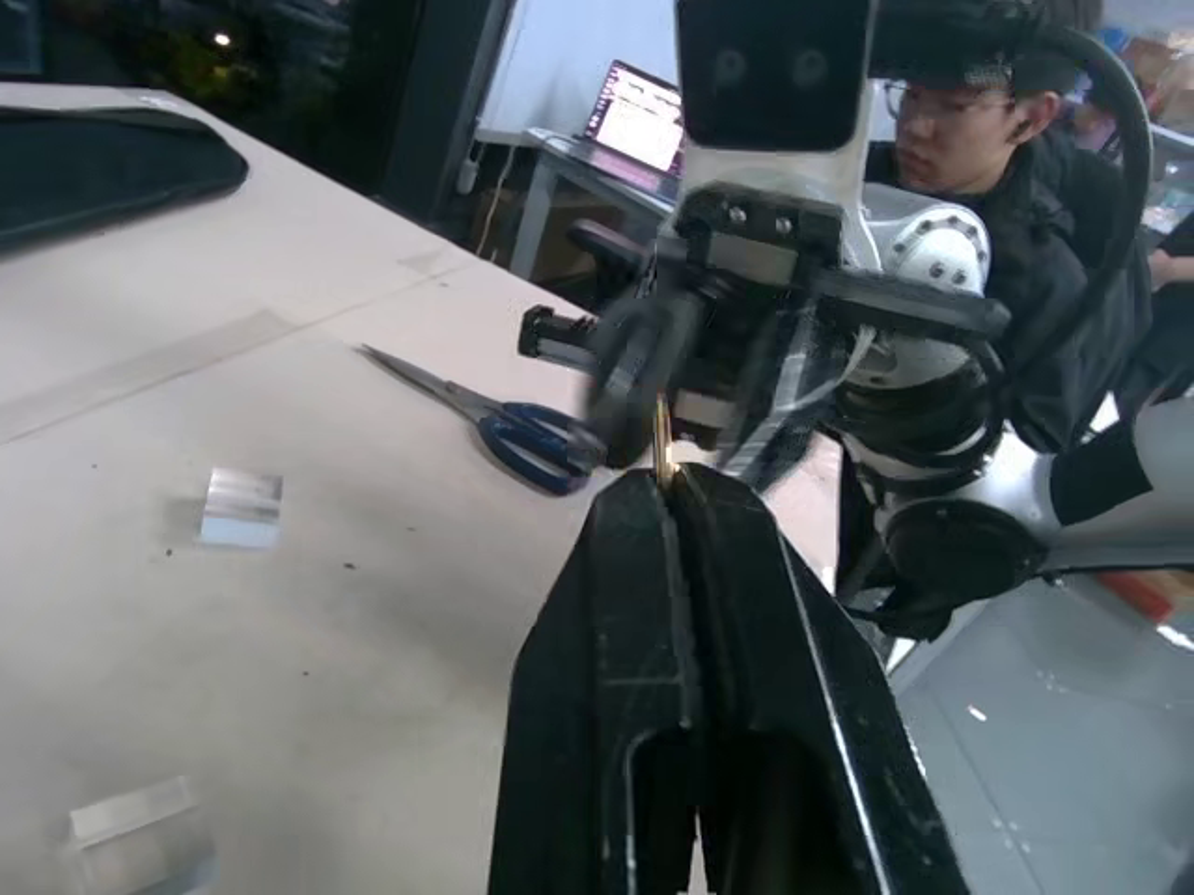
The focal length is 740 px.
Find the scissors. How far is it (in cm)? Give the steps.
Location: (525, 437)
Opposite edges: (369, 359), (584, 467)
Span in the image = √((584 − 369)² + (467 − 359)²) = 241 px
Actual span ≈ 15.4 cm
Depth = focal length × actual span / span in the image = 740 × 15.4 / 241 = 47.3 cm
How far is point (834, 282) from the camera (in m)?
0.160
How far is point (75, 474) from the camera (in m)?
0.303
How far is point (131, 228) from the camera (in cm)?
48.7
